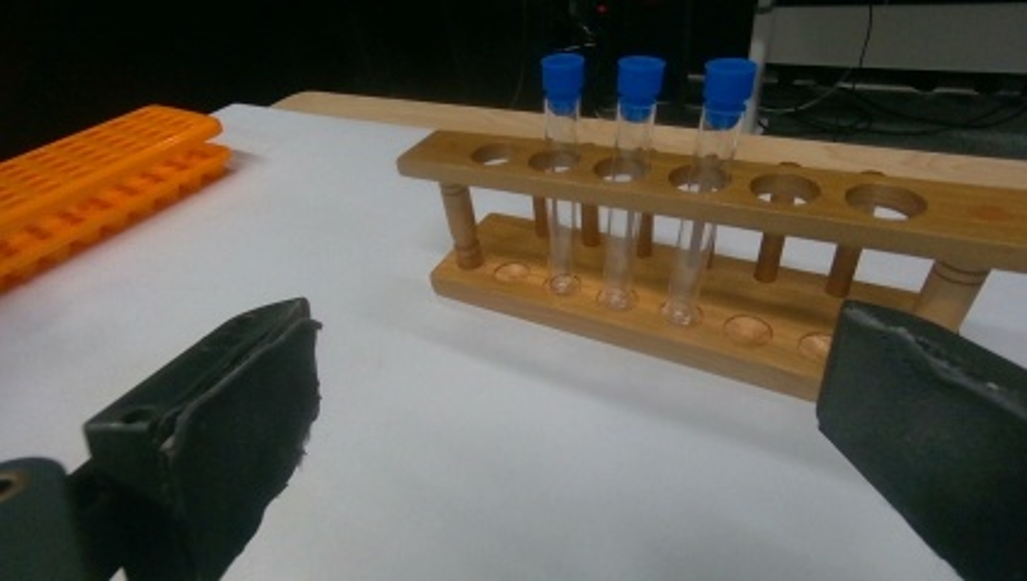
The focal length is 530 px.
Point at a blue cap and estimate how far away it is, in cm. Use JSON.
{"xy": [565, 64], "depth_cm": 19.7}
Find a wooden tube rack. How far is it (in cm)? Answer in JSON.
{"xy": [953, 223], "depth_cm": 15.8}
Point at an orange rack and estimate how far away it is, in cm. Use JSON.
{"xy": [83, 187], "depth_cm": 38.4}
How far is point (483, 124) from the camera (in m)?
0.530
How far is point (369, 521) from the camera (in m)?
0.202
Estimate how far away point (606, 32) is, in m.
1.922
